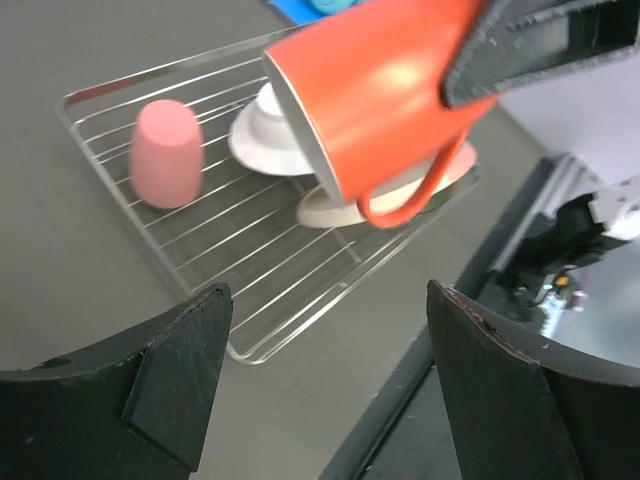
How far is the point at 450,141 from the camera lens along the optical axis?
19.3 centimetres

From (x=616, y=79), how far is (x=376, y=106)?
2.494ft

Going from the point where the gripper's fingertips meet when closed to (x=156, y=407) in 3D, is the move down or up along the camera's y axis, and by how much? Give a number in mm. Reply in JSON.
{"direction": "down", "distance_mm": 18}

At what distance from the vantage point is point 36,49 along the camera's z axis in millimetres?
485

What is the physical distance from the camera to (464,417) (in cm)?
10.7

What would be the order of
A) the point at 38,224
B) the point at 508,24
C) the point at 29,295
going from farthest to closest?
1. the point at 38,224
2. the point at 29,295
3. the point at 508,24

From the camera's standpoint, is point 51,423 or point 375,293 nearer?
point 51,423

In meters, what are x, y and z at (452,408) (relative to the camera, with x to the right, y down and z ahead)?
(0.038, 0.051, 0.117)

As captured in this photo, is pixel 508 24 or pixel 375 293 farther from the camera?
pixel 375 293

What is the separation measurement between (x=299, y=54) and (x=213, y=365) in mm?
121

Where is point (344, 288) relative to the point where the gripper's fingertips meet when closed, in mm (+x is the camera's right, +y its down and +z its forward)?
(24, 43, 359)

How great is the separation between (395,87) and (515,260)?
1.814 feet

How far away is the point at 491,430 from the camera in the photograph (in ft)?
0.291

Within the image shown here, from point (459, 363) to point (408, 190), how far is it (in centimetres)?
25.6

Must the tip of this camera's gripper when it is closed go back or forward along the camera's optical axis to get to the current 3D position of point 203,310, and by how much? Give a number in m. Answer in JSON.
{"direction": "back", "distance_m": 0.033}

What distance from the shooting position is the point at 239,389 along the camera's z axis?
0.417 m

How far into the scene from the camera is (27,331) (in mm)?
370

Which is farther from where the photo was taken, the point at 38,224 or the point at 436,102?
the point at 38,224

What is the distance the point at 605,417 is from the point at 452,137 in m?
0.151

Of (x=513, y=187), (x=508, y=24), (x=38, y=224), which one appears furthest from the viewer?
(x=513, y=187)

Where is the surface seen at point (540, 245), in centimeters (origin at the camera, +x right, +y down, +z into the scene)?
(33.5, 0.8, 60.3)

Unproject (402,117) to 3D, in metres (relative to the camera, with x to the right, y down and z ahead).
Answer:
(0.032, -0.051, 0.162)

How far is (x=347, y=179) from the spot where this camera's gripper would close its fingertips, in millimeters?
52

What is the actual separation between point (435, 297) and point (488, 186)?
618 millimetres

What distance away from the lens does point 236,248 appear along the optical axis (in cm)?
47.8

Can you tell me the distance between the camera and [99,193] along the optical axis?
17.48 inches

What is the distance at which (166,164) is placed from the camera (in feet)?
1.222
